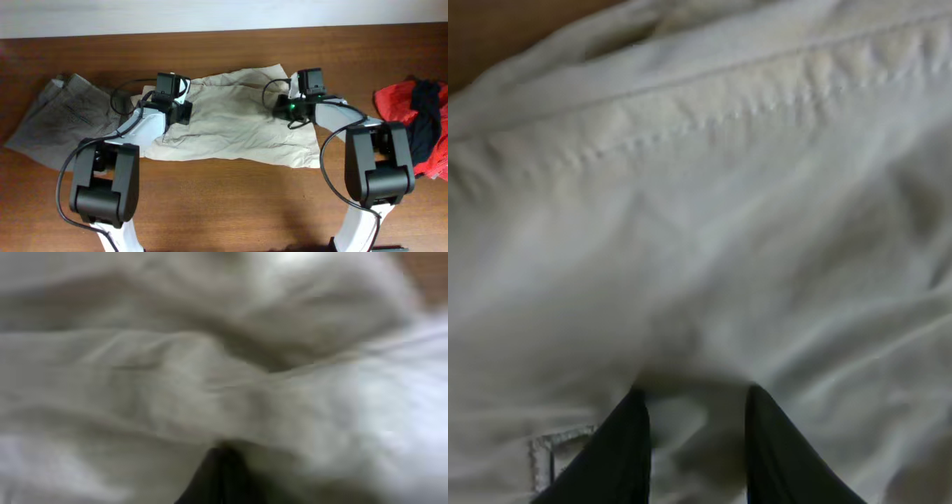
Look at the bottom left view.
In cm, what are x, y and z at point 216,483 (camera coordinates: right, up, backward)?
(-0.2, -3.1, -6.6)

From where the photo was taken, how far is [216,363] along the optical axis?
0.328 feet

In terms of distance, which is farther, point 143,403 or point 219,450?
point 143,403

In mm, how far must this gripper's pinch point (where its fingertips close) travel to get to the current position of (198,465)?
15

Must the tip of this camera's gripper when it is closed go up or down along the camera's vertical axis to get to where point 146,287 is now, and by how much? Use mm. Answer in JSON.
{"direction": "up", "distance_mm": 78}

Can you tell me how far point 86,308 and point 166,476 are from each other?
9.7 cm

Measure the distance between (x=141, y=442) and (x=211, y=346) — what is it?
0.059 m

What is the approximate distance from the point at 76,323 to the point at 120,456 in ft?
0.251

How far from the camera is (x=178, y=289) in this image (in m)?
0.102

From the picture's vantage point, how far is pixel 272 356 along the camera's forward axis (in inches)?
3.79

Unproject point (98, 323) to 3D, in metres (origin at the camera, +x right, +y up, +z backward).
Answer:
(-0.065, 0.028, -0.119)

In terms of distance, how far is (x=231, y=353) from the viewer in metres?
0.100

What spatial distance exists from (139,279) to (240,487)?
3.95 inches

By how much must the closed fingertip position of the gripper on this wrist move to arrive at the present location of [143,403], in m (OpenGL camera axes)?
(-0.038, 0.022, -0.015)

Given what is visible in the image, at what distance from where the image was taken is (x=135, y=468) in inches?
4.45

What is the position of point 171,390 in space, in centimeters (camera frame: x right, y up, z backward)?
(-2.3, -0.6, -10.5)

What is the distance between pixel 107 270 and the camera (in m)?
0.112

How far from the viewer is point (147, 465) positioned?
112mm

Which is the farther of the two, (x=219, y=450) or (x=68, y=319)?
(x=68, y=319)

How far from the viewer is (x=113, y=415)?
0.115 meters

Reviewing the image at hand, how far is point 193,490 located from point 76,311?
117 millimetres

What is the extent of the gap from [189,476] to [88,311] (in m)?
0.100

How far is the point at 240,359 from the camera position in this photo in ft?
0.328
